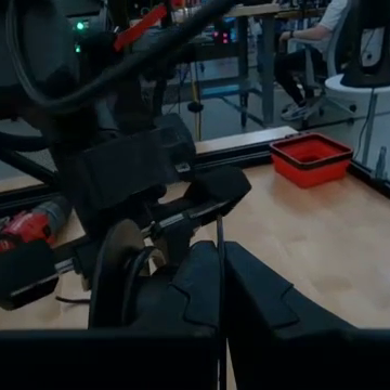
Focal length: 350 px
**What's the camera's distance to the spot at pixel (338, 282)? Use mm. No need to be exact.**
approximately 427 millimetres

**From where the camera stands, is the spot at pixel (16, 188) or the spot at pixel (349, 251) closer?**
the spot at pixel (349, 251)

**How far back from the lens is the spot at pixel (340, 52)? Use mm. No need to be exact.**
approximately 2643 millimetres

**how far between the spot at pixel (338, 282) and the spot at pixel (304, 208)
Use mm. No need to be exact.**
approximately 168 millimetres

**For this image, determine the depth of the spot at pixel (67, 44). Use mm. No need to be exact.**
approximately 191 millimetres

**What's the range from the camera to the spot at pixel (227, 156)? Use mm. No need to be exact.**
approximately 746 millimetres

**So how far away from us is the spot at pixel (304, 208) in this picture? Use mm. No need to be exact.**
approximately 573 millimetres

